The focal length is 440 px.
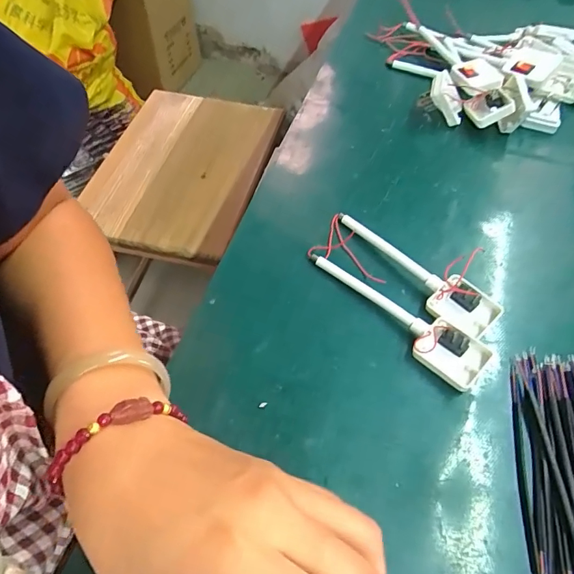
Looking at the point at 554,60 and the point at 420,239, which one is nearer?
the point at 420,239

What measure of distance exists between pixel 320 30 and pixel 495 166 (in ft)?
4.05

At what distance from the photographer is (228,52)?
5.649 ft

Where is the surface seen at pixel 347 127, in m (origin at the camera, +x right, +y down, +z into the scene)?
(0.062, -0.165, 0.453)

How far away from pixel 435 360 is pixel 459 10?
2.052 ft

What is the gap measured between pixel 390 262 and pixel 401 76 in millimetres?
282

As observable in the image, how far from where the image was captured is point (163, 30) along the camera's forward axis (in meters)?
1.41

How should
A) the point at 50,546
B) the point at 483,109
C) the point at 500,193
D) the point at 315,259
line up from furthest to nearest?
the point at 483,109, the point at 500,193, the point at 315,259, the point at 50,546

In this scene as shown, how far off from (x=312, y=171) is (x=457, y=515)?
30.2 cm

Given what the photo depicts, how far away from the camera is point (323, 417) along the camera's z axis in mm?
304

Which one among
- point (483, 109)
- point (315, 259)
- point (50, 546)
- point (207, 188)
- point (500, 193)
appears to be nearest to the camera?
point (50, 546)

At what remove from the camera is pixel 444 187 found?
41.2cm

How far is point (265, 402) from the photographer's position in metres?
0.31

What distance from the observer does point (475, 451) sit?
0.30 metres

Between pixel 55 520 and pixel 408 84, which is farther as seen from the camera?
pixel 408 84

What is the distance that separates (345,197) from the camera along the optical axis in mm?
404

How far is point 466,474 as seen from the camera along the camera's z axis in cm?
28.8

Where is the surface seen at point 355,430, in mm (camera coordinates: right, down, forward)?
(47, 98, 299)

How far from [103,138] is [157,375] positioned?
3.323 ft

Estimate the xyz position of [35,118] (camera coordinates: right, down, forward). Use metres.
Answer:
(-0.136, -0.091, 0.236)

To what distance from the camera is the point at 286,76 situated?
1473mm

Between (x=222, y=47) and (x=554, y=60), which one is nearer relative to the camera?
(x=554, y=60)

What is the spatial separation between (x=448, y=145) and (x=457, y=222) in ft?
0.33
